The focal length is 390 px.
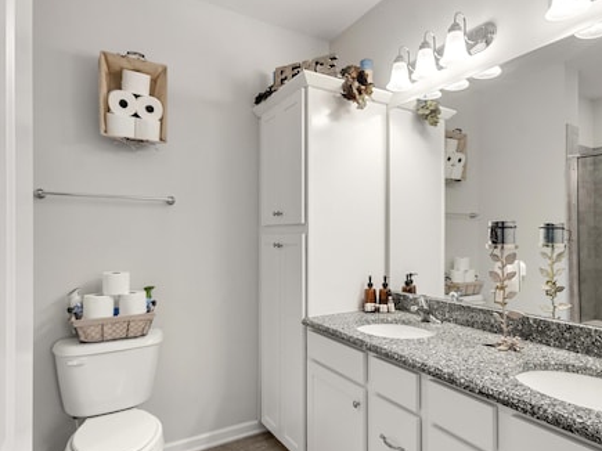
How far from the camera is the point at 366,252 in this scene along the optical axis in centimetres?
215

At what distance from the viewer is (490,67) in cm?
170

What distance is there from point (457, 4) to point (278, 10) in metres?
1.12

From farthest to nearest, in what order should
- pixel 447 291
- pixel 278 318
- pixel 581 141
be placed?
pixel 278 318 → pixel 447 291 → pixel 581 141

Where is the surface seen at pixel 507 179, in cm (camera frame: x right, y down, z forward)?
(90, -20, 163)

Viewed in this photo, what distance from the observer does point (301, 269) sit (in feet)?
6.59

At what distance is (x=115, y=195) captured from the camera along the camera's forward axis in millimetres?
2192

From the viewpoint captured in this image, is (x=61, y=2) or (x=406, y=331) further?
(x=61, y=2)

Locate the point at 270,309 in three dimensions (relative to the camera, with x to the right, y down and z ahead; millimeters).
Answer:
(-170, 504, 2346)

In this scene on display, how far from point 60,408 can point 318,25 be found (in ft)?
8.83

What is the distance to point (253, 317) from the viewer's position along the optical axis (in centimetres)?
253

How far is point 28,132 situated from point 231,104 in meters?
1.93

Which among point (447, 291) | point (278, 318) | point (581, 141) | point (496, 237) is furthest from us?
point (278, 318)

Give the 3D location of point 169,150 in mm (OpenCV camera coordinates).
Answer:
(-734, -424, 2352)

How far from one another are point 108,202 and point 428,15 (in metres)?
1.96

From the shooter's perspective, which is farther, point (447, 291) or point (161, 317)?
point (161, 317)

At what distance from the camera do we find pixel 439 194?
6.58 ft

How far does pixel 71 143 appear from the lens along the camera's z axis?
214cm

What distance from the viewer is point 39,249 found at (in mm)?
2048

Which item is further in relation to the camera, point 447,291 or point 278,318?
point 278,318

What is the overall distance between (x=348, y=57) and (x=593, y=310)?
2.15 meters

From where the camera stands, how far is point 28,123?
691mm

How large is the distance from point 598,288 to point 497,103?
2.94 feet
